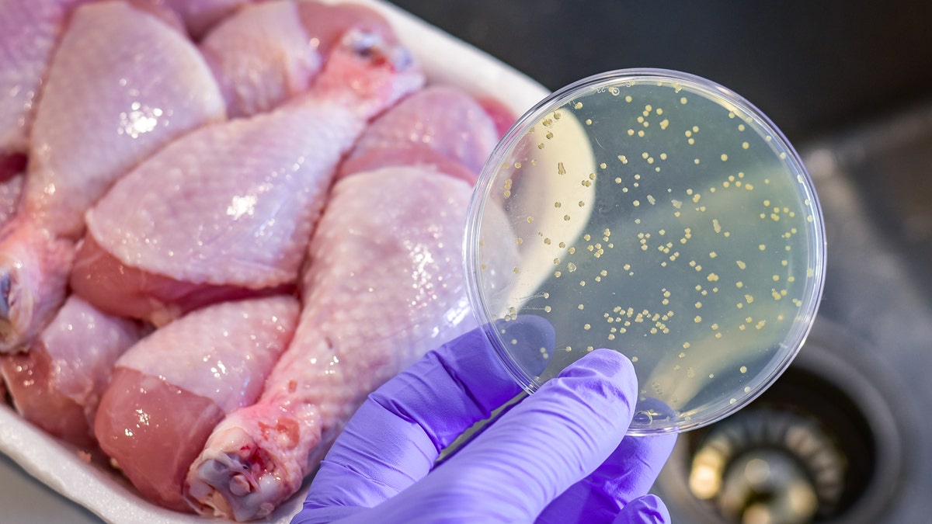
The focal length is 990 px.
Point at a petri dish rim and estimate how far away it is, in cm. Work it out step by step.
Location: (700, 91)
Endpoints: (477, 183), (824, 275)
Apparent size = sqrt((824 - 477)^2 + (275 - 183)^2) = 359 px
True size ≈ 9.1 cm
Distance = focal length * true size / apparent size = 990 * 9.1 / 359 = 25.1 cm
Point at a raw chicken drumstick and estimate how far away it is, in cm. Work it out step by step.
Location: (359, 300)
Endpoints: (237, 516), (471, 98)
Apparent size = sqrt((471 - 237)^2 + (516 - 98)^2) = 479 px
True size ≈ 13.2 cm
Distance = focal length * true size / apparent size = 990 * 13.2 / 479 = 27.3 cm
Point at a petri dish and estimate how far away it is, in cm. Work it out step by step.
Location: (648, 242)
Endpoints: (492, 153), (808, 332)
Apparent size = sqrt((808 - 492)^2 + (332 - 153)^2) = 363 px
True size ≈ 9.2 cm
Distance = focal length * true size / apparent size = 990 * 9.2 / 363 = 25.1 cm
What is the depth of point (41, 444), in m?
0.270
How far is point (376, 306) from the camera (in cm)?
26.9
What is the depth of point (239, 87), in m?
0.319
